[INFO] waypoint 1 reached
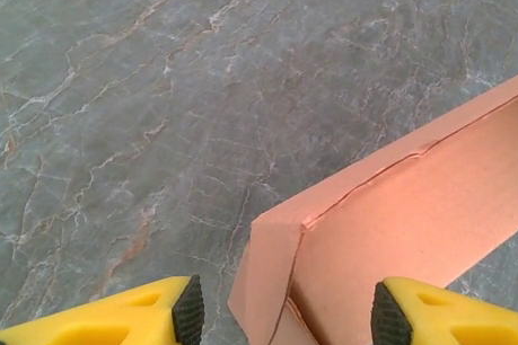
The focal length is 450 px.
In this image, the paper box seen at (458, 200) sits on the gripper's right.
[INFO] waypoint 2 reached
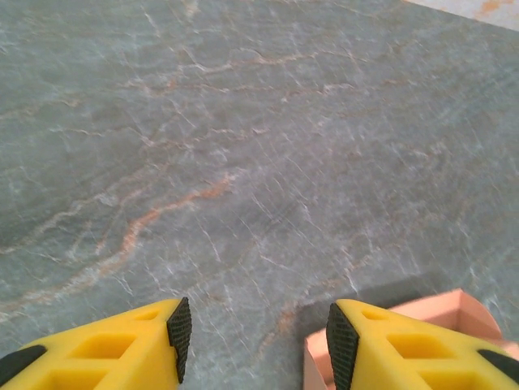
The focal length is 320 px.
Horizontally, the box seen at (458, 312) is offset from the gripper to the right.
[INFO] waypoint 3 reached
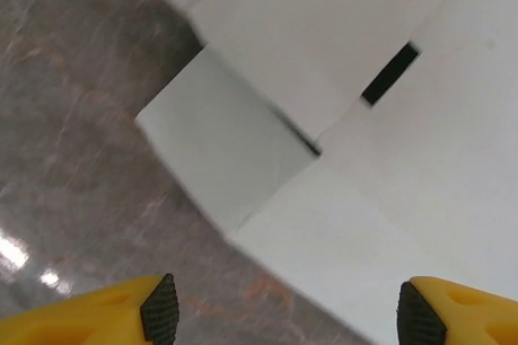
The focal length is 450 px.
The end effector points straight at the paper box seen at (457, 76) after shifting 4.7 cm to the right and 3.3 cm up.
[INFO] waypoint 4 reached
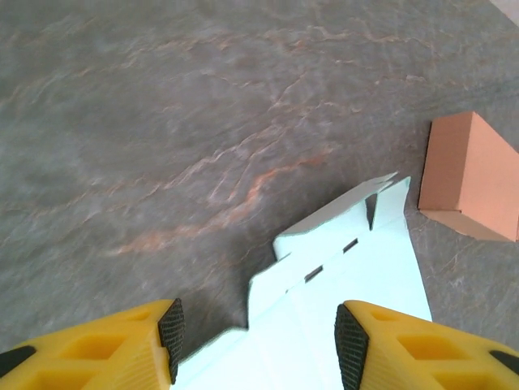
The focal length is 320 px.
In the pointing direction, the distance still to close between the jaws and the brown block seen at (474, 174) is 22.4 cm.
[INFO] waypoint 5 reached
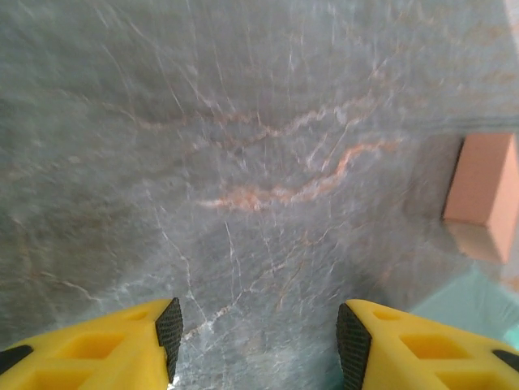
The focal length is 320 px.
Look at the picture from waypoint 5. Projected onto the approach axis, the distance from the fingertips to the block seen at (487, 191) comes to 21.5 cm.
